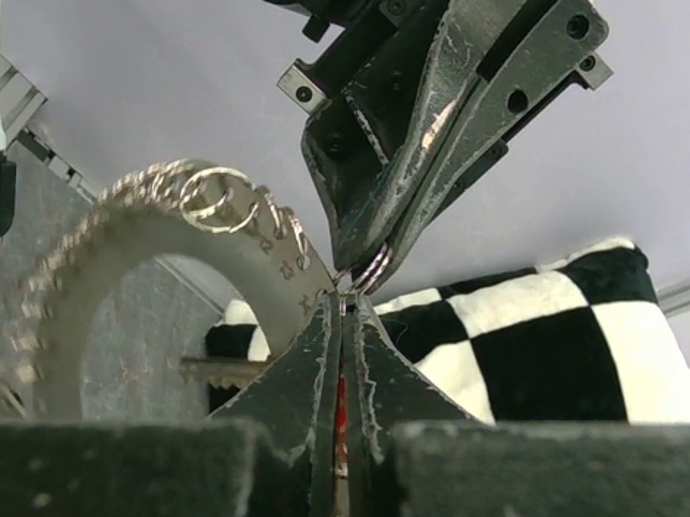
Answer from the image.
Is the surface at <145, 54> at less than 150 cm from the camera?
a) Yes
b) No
a

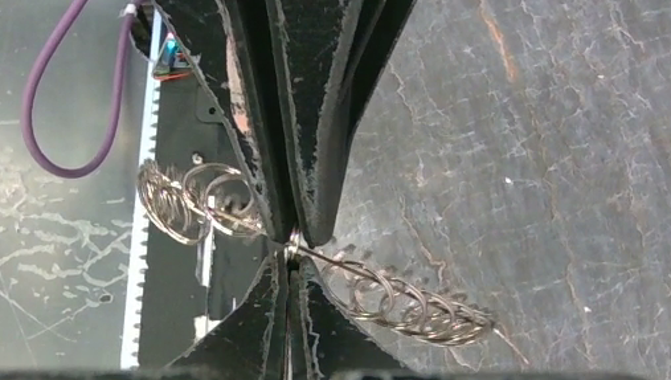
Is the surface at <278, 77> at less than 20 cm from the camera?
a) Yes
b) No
a

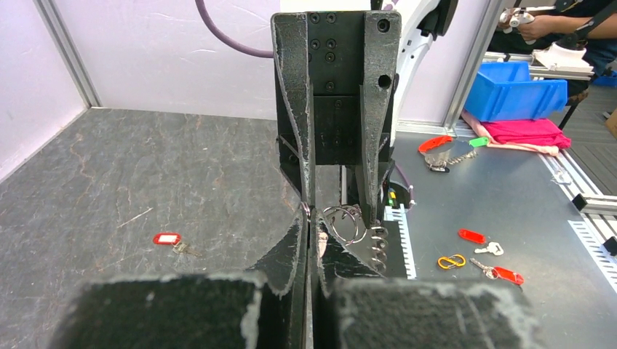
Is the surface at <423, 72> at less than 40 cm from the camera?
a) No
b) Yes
a

